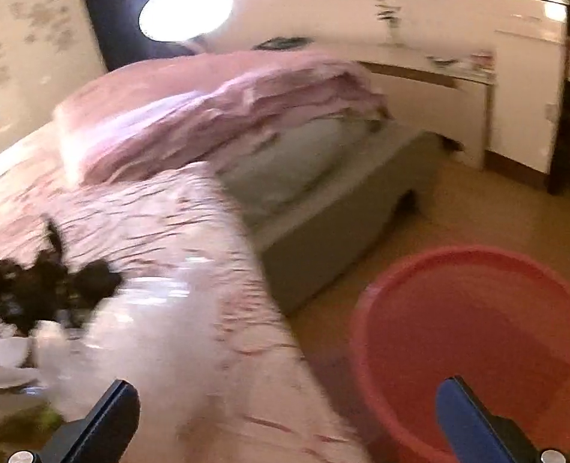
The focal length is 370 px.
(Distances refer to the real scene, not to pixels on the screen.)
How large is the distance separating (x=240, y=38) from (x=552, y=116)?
271.9 cm

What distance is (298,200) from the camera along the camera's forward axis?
0.929 m

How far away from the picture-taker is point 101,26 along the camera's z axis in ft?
9.429

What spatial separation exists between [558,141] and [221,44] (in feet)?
10.151

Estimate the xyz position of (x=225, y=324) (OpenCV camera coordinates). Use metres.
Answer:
(-0.037, 0.057, 0.224)

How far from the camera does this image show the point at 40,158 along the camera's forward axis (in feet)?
4.081

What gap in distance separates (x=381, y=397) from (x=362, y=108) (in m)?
0.971

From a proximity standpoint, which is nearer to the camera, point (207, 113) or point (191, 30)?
point (207, 113)

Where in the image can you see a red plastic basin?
[483,343]

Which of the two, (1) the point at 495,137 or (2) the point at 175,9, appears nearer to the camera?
(2) the point at 175,9

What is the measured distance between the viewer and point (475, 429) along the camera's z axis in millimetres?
74

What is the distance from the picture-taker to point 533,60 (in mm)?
975

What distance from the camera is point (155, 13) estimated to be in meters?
0.848

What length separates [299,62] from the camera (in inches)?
36.12

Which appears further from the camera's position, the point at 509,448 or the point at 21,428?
the point at 21,428

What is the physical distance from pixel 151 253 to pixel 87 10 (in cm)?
369.4

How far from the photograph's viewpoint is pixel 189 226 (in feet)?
1.063

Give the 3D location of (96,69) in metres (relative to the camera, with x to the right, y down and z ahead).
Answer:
(-1.814, -1.645, 3.047)
